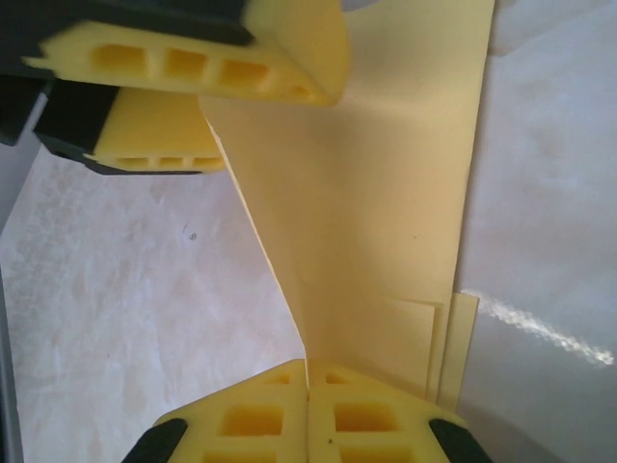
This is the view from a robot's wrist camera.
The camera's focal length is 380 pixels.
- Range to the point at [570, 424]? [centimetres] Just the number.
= 6.8
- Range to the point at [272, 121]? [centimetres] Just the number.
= 11.8
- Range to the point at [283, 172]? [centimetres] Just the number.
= 11.5
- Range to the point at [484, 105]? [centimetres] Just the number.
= 9.7
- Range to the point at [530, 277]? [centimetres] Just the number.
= 7.9
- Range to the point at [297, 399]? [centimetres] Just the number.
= 7.0
